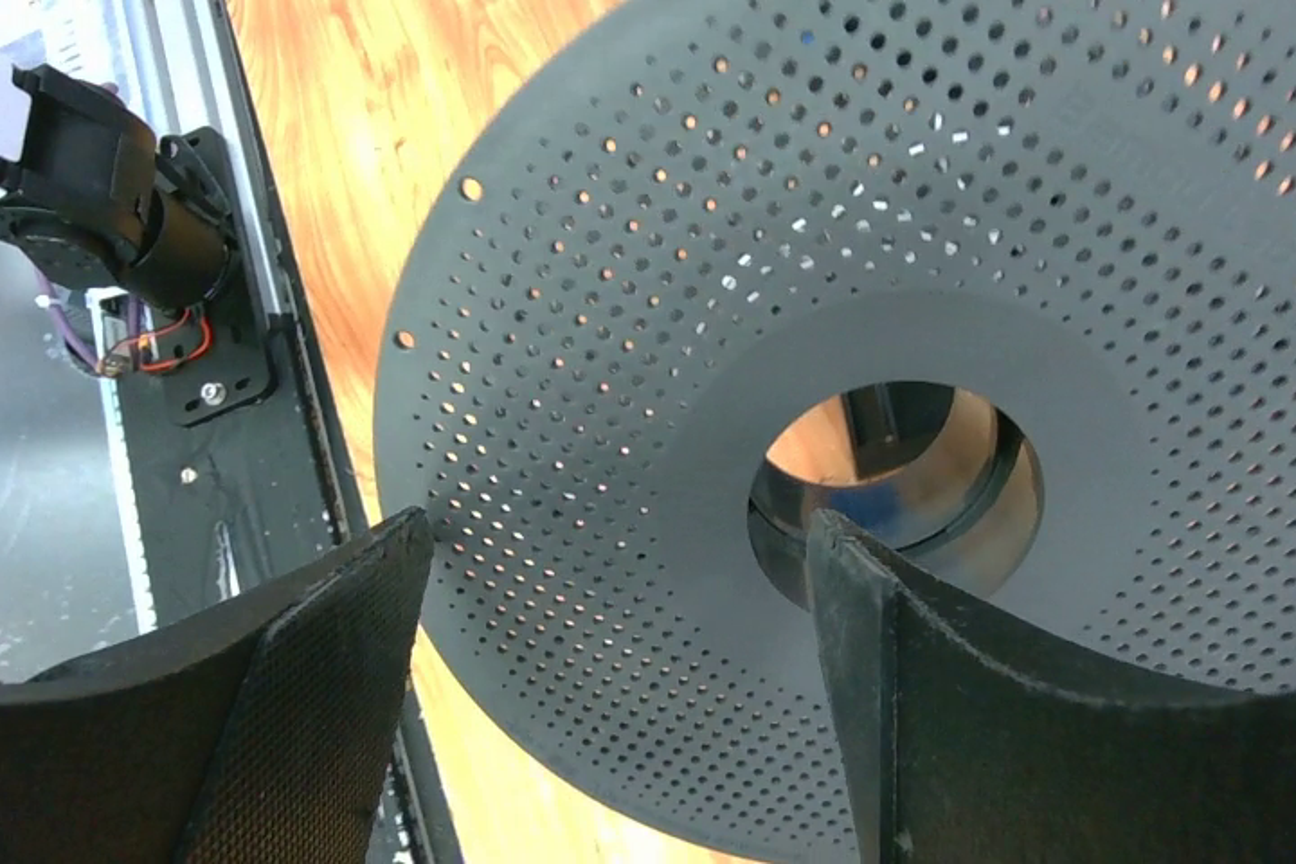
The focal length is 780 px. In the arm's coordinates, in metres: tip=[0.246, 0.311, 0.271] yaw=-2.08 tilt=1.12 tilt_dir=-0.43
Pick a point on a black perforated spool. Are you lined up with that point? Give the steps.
Black perforated spool: pixel (1059, 206)
Going straight down, the gripper lands at: (620, 528)
Error right in the picture ~ 0.074 m
Error up in the picture ~ 0.044 m
Picture right, in the arm's axes = (cos(yaw), sin(yaw)) = (cos(-2.08), sin(-2.08)) = (-0.487, -0.873)
Picture up, in the arm's axes = (-sin(yaw), cos(yaw)) = (0.873, -0.487)
Move = error right * picture right + error up * picture up = 0.074 * (-0.487, -0.873) + 0.044 * (0.873, -0.487) = (0.002, -0.086) m
Target = tip + move = (0.246, 0.311) + (0.002, -0.086) = (0.248, 0.225) m
Length of the move = sqrt(0.002**2 + (-0.086)**2) = 0.086 m
Lined up (within 0.02 m)? 0.086 >= 0.02, so no
